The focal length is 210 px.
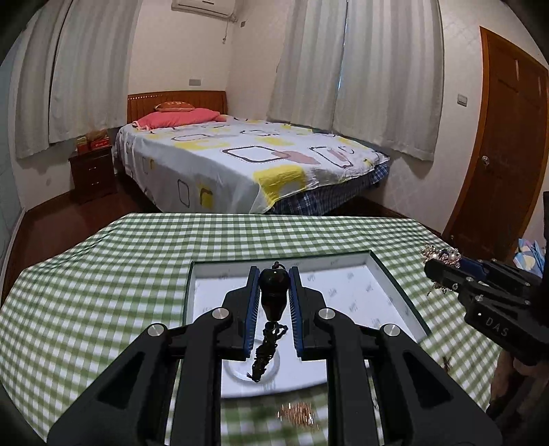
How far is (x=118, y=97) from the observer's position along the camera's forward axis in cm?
140.6

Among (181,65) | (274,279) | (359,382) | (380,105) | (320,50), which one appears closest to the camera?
(359,382)

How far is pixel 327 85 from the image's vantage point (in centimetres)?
155.1

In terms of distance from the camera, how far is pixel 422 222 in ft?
4.996

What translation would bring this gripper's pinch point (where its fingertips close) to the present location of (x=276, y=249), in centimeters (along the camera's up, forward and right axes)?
(-2.4, 31.0, 0.3)

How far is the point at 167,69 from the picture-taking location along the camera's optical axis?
5.790ft

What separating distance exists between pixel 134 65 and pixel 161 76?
391mm

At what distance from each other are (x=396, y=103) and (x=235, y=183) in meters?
1.498

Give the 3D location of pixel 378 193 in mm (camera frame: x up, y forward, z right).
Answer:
(248, 1707, 918)

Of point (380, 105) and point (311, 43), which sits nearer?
point (380, 105)

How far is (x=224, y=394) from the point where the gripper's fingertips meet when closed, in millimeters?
172

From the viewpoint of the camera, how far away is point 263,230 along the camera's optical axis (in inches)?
19.84

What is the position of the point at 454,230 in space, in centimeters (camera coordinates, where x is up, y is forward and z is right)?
(-7.3, 128.8, 150.5)

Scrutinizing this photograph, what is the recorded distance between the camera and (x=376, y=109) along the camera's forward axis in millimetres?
1374

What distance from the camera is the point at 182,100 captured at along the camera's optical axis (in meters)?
2.059

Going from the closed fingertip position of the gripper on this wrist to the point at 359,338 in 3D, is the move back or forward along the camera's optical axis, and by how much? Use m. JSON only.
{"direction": "back", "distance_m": 0.070}

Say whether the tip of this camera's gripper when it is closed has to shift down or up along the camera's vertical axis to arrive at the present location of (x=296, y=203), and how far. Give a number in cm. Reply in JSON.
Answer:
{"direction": "up", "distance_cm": 9.4}

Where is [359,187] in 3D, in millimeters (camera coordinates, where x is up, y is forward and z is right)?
(213, 1259, 536)

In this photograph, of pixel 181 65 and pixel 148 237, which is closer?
pixel 148 237

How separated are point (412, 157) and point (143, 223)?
1809mm

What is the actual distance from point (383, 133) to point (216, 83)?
2.233m

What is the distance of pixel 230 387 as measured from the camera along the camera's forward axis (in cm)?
18.2

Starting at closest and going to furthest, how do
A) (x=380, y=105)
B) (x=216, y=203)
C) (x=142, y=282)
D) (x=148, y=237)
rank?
1. (x=142, y=282)
2. (x=148, y=237)
3. (x=216, y=203)
4. (x=380, y=105)

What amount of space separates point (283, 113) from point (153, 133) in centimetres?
129.4

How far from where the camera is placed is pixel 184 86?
204.4cm

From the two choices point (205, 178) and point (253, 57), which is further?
point (253, 57)

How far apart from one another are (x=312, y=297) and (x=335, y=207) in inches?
39.83
